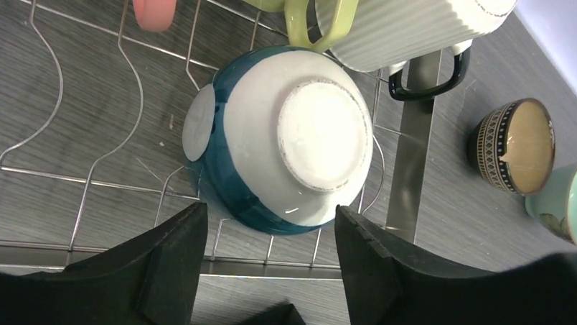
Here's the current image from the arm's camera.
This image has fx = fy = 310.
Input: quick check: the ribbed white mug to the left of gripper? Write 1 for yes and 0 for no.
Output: 0
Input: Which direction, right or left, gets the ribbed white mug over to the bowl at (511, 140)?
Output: Right
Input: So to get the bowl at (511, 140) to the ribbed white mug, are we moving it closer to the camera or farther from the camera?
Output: Closer
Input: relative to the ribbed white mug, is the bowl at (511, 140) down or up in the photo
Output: Down
